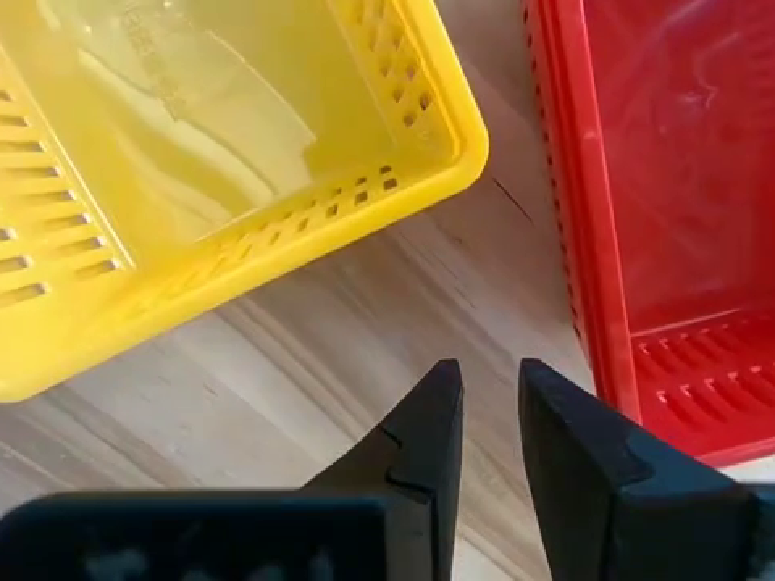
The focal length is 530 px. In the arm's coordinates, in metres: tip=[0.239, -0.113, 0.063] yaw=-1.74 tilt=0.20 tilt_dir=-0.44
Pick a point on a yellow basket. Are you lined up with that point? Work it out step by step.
Yellow basket: at (175, 142)
Spot straight below the gripper: (463, 310)
Offset right in the image ≈ -0.092 m
Offset up in the image ≈ 0.055 m
Image right, in the arm's axes = (cos(yaw), sin(yaw)) = (cos(-1.74), sin(-1.74)) = (-0.168, -0.986)
Image up, in the arm's axes = (-sin(yaw), cos(yaw)) = (0.986, -0.168)
Move = offset right × image right + offset up × image up = -0.092 × (-0.168, -0.986) + 0.055 × (0.986, -0.168) = (0.070, 0.081) m
New position = tip + move = (0.239, -0.113) + (0.070, 0.081) = (0.309, -0.032) m
Distance to move = √(0.070² + 0.081²) = 0.107 m
Lined up (within 0.02 m)? 0.107 ≥ 0.02, so no
